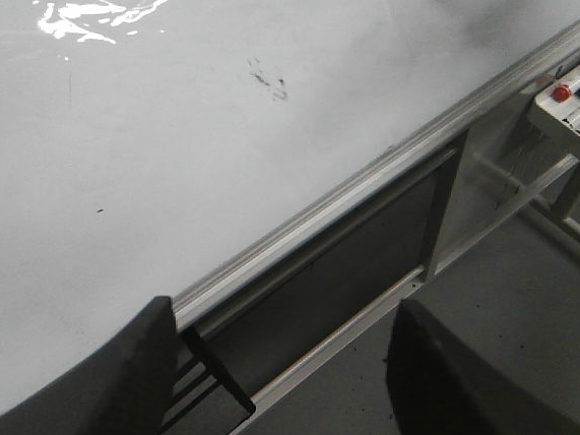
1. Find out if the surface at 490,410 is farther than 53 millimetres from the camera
Yep
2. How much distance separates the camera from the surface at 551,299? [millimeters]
Approx. 1165 millimetres
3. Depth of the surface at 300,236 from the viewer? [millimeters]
Approx. 315 millimetres
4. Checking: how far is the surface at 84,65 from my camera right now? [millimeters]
Approx. 233 millimetres
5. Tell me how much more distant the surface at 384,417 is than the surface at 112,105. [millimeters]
Approx. 831 millimetres
